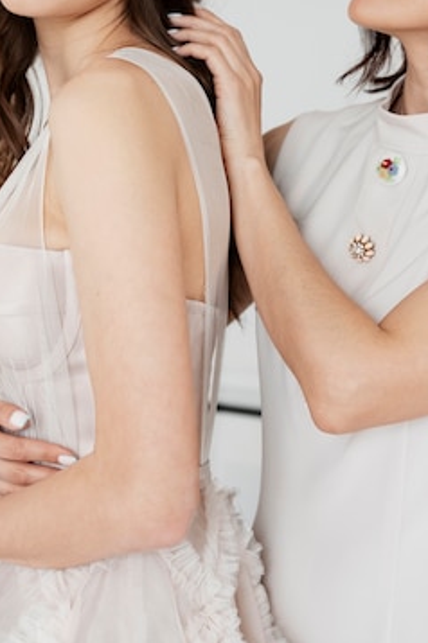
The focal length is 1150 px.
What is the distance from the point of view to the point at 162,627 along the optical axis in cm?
132

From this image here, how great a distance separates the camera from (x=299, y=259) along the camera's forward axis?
141 cm

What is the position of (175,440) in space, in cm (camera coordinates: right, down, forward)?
(-4, 12, 121)

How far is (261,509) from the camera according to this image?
1.61 metres

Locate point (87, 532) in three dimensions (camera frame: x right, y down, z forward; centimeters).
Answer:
(-14, 23, 126)

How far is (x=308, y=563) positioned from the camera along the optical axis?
4.89 feet

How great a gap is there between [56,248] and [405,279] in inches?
17.7

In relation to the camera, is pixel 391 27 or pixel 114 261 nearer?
pixel 114 261

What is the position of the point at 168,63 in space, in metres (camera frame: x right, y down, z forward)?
(-0.06, -0.31, 1.38)

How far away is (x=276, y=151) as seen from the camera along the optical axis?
1.77 m

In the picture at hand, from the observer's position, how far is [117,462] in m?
1.22

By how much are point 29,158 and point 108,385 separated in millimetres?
344

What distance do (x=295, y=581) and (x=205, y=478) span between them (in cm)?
17

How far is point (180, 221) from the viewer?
1.31 m

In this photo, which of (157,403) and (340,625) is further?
(340,625)

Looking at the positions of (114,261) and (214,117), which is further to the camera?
(214,117)

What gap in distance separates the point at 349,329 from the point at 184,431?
253 mm

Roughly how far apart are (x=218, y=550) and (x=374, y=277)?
1.32ft

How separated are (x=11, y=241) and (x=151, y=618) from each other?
1.53 ft

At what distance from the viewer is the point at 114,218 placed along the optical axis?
119 cm

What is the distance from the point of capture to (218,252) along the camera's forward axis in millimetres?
1399
